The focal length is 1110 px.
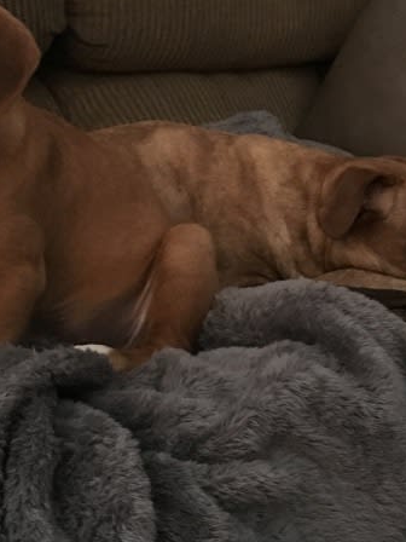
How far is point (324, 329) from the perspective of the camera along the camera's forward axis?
4.71 feet

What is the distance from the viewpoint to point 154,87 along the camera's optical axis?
243 centimetres

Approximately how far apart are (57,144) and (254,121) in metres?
0.79

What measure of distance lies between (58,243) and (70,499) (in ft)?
2.05

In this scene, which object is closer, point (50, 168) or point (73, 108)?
point (50, 168)

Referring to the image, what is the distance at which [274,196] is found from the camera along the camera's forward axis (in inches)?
79.8

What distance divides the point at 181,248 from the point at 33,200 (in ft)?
0.82

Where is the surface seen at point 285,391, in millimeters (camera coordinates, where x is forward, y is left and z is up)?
(1274, -93, -134)

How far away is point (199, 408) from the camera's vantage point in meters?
1.23

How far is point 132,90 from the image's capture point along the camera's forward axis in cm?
239

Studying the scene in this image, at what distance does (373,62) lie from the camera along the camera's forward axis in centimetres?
255

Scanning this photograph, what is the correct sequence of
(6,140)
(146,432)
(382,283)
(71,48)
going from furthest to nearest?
(71,48) → (382,283) → (6,140) → (146,432)

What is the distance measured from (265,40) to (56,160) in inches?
41.8

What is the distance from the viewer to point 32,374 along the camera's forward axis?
1.19m

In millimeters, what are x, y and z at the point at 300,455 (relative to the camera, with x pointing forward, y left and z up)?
(1232, -105, -199)

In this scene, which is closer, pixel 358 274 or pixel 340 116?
pixel 358 274

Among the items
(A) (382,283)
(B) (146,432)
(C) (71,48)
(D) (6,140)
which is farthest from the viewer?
(C) (71,48)

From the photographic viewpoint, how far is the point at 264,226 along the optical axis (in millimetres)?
2012

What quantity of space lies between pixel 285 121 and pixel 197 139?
0.63 m

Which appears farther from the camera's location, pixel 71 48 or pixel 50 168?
pixel 71 48

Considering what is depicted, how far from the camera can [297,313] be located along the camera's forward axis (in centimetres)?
148

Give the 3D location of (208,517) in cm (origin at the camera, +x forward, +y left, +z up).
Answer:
(109, 0, -23)

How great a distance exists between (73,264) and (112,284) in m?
0.07
